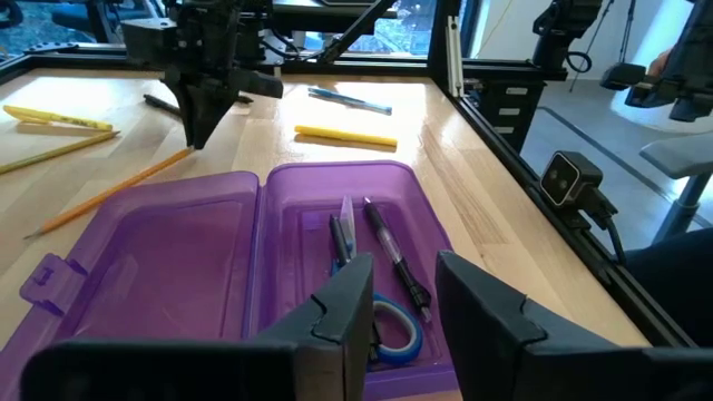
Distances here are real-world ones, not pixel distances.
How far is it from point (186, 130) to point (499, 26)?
3.549 m

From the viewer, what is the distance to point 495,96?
0.761m

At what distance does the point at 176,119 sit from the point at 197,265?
29.6 cm

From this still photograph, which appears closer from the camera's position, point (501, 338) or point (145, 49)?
point (501, 338)

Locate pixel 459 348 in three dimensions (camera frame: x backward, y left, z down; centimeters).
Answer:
(-8.4, -2.3, 3.4)

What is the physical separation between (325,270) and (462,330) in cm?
22.1

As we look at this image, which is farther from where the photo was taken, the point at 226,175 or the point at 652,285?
the point at 652,285

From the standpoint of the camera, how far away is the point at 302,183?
0.351m

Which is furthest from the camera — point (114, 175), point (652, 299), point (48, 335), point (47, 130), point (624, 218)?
point (624, 218)

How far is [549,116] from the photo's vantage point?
10.361 ft

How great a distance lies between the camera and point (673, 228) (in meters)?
0.911

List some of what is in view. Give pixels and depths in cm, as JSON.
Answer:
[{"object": "pale wooden table", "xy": [468, 191], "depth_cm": 40.4}, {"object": "translucent purple plastic supply box", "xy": [223, 245], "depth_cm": 30.9}]

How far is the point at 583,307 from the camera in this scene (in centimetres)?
28.2

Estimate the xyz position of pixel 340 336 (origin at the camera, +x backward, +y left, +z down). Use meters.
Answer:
(-0.059, 0.003, 0.022)

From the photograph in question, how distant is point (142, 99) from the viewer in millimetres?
547

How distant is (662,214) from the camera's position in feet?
6.667

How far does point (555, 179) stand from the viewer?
0.370 m

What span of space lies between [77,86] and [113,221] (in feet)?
1.337
